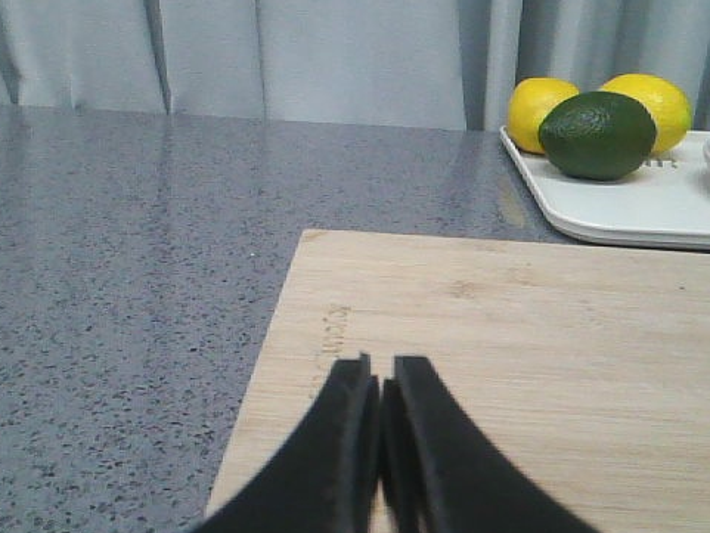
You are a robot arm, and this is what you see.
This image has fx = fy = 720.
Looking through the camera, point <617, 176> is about 53 cm away.
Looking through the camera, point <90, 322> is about 32 cm away.
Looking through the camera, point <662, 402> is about 26 cm away.
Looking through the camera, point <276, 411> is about 24 cm away.
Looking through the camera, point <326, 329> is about 29 cm away.
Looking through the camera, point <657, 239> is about 42 cm away.
